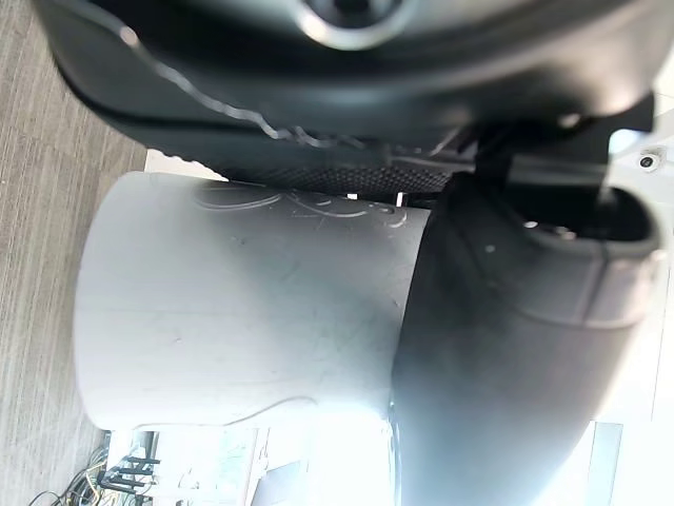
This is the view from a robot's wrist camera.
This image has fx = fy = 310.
(1) Checking: how far is the surface at column 561, row 77 from my camera right now?
A: 82 mm
B: 172 mm
C: 360 mm
D: 39 mm
Solution: D
(2) Checking: how far is the surface at column 419, row 317 from my camera right now?
A: 65 mm
B: 103 mm
Solution: A
(3) Checking: how far is the surface at column 255, row 342 from my camera right now?
A: 76 mm
B: 40 mm
Solution: A
(4) Checking: how far is the surface at column 271, row 278 from my camera right now?
A: 51 mm
B: 182 mm
C: 78 mm
D: 119 mm
Solution: C
(5) Checking: how far is the surface at column 277, row 188 from my camera right now?
A: 86 mm
B: 46 mm
Solution: A
(6) Checking: how far is the surface at column 324, row 344 from my camera right now?
A: 78 mm
B: 52 mm
Solution: A
